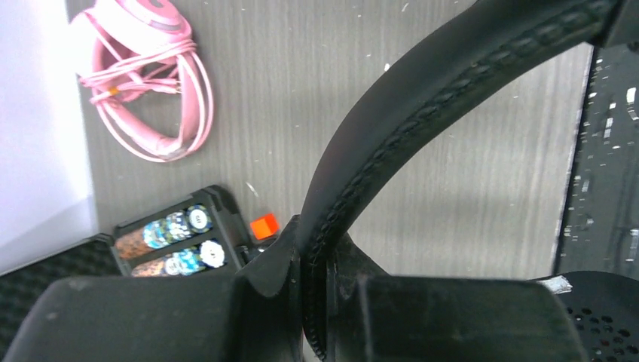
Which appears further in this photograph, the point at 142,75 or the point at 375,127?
the point at 142,75

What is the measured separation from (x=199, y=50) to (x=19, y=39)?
28.8 centimetres

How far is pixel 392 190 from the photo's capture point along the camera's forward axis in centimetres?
39.8

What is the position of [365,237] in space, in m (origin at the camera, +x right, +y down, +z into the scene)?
(0.059, 0.070, 0.422)

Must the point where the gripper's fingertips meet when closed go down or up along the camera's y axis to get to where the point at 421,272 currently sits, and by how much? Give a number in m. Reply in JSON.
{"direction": "down", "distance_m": 0.095}

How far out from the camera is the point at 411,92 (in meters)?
0.08

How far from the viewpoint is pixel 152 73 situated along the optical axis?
44.9cm

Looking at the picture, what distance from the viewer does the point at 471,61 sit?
69 mm

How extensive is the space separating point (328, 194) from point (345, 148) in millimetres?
14

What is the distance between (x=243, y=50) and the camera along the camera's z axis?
0.42 metres

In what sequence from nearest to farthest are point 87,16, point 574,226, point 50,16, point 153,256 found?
point 574,226 < point 87,16 < point 153,256 < point 50,16

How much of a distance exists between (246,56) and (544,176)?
0.38 m

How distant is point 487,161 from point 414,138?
32.6 cm

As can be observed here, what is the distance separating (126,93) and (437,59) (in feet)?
1.67

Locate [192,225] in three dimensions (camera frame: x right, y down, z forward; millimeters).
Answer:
(-176, 58, 450)

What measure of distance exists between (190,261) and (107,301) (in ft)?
1.54

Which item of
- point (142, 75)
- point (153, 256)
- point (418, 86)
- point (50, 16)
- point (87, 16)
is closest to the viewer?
point (418, 86)

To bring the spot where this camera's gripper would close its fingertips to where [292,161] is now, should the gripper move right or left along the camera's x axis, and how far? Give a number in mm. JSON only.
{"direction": "left", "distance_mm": 33}

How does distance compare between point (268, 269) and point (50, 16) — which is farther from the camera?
point (50, 16)

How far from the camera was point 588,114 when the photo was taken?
318 mm

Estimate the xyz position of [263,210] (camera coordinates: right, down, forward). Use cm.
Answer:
(-8.0, 3.8, 46.5)

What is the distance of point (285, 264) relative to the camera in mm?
89

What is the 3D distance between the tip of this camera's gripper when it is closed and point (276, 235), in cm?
31.8

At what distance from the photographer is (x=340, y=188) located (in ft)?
0.28

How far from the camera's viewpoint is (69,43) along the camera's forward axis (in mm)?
393

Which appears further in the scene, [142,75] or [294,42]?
[142,75]

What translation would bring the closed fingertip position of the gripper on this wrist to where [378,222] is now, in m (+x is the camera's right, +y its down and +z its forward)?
(0.077, 0.033, 0.263)
